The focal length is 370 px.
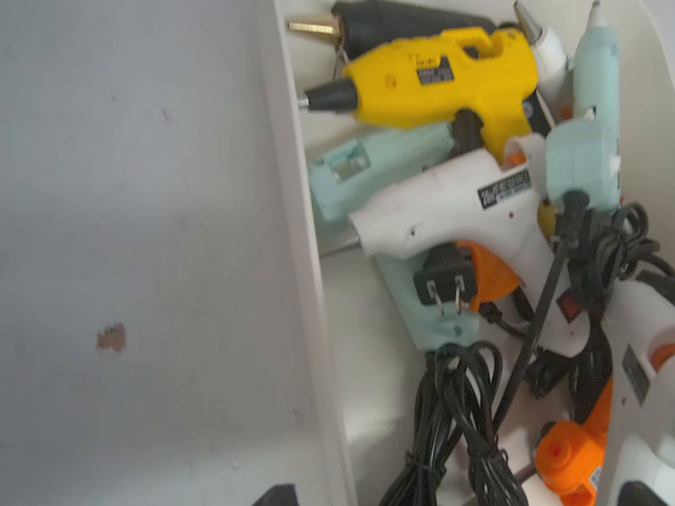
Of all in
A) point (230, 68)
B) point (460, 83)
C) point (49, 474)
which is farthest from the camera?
point (230, 68)

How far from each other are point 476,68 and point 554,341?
0.137 metres

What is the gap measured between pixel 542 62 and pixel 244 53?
16.2 centimetres

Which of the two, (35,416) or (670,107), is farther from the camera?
(670,107)

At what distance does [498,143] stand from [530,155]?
0.089ft

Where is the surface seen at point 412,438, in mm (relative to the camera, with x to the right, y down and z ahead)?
(38, 89, 180)

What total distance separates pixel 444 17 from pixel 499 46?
4.0 cm

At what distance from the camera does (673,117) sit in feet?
0.682

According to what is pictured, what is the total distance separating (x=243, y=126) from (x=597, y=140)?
16.6 centimetres

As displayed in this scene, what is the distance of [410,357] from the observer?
19.2 cm

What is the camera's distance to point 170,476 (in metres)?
0.160

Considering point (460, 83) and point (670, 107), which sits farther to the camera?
point (670, 107)

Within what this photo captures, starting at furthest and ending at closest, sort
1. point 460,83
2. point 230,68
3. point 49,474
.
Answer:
point 230,68, point 460,83, point 49,474

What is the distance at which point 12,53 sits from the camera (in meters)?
0.187

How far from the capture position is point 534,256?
16.4 cm

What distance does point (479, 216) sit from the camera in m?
0.161

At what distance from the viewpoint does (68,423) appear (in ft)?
0.518

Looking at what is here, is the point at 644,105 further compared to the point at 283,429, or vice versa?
the point at 644,105

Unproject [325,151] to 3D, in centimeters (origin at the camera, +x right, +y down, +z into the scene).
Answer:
(-0.4, -5.1, 21.3)

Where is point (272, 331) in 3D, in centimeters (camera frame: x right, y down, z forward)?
(-2.8, 3.5, 18.1)

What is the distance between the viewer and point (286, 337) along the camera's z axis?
0.597ft

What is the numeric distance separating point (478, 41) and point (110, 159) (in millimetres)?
177

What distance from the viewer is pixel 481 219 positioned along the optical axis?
0.528ft
